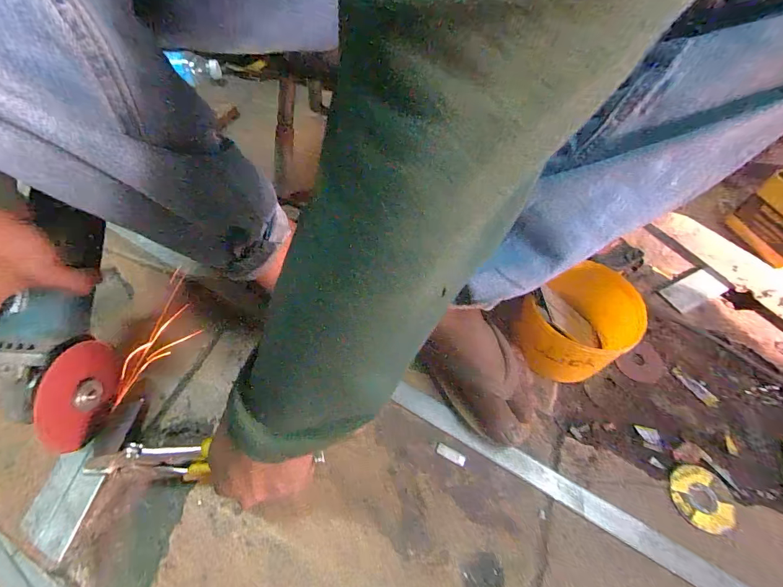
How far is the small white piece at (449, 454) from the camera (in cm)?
37.6
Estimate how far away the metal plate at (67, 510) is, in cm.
33.3
